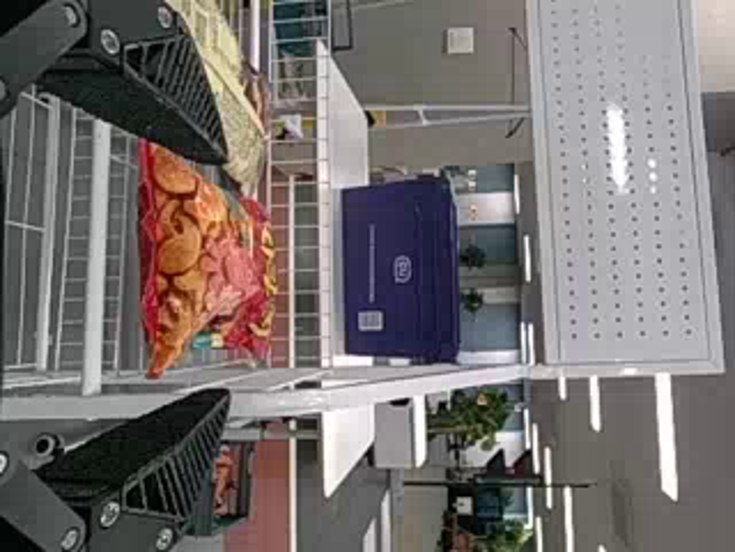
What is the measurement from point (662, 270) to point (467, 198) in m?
6.206

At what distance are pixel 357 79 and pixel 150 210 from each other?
2.280 metres

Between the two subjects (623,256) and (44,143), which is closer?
(623,256)

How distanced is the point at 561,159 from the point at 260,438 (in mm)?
1260

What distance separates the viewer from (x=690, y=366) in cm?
50.0

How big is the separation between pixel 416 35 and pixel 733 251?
2156mm

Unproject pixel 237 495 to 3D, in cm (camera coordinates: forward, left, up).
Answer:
(184.7, 46.0, -78.9)

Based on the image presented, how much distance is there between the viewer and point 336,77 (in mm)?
1522

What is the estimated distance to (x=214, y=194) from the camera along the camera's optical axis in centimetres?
39.6

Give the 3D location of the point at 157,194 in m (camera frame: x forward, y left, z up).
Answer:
(0.359, 0.143, 0.056)

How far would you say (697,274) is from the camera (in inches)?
20.36

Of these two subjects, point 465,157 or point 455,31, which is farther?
point 465,157

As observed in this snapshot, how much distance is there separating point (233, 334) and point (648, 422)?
4.616 m

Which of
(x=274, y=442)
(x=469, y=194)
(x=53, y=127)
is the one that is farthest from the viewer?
(x=469, y=194)

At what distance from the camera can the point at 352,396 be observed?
33.0 cm

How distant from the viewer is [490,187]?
6.519m

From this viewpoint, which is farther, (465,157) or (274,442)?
(465,157)

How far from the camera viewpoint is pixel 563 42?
575 mm

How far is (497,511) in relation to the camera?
22.914 feet

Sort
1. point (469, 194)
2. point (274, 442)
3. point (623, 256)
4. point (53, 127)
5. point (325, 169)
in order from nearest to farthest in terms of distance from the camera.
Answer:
1. point (623, 256)
2. point (53, 127)
3. point (325, 169)
4. point (274, 442)
5. point (469, 194)

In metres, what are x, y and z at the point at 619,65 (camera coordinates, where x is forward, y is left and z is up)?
(0.564, -0.301, 0.252)

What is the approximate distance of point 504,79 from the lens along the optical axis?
2.290 metres

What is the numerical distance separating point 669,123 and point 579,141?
10.9 cm
